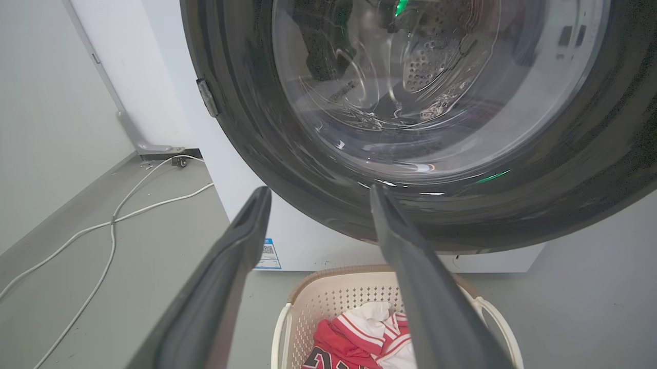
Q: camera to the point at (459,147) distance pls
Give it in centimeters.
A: 37.0 cm
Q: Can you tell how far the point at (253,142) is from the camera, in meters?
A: 0.348 m
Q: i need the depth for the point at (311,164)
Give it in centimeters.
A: 36.3 cm
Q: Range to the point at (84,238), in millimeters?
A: 788 mm
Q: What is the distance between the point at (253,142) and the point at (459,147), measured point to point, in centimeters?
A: 29.6 cm
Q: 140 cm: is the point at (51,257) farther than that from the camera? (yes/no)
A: No
